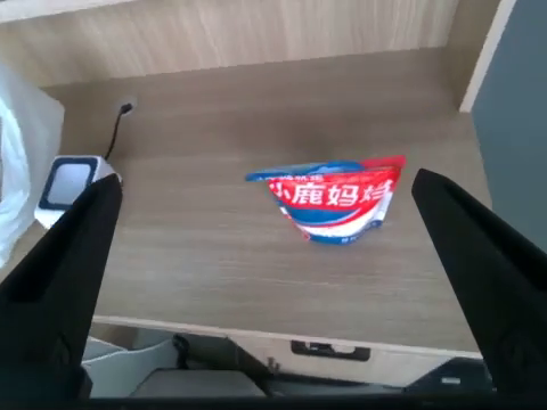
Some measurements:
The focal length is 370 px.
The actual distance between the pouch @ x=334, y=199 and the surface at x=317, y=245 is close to 4.0in.
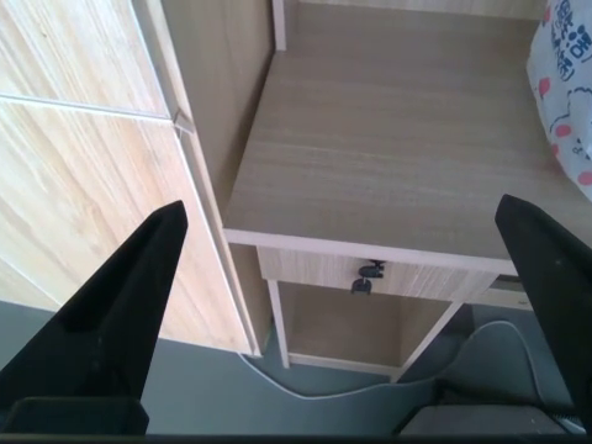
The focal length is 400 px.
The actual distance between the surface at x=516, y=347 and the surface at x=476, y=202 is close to 31.4in.
